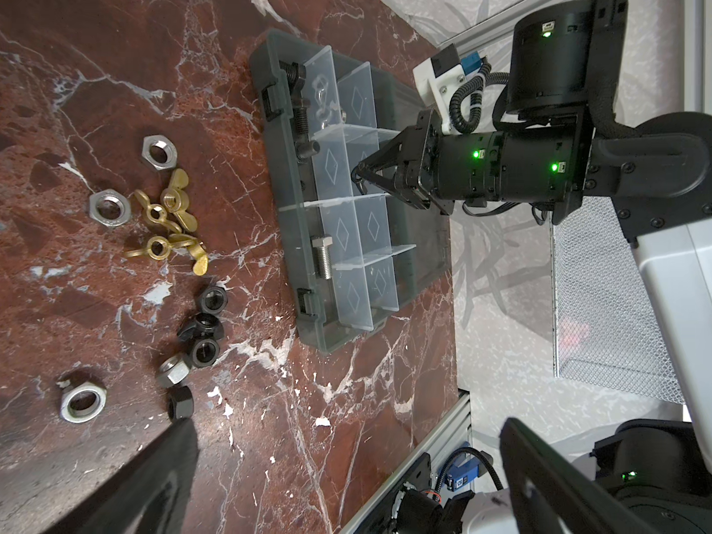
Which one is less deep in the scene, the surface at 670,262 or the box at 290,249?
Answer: the surface at 670,262
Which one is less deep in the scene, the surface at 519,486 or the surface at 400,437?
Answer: the surface at 519,486
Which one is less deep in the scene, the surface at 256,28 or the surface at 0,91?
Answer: the surface at 0,91
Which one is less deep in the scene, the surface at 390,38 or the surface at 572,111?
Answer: the surface at 572,111
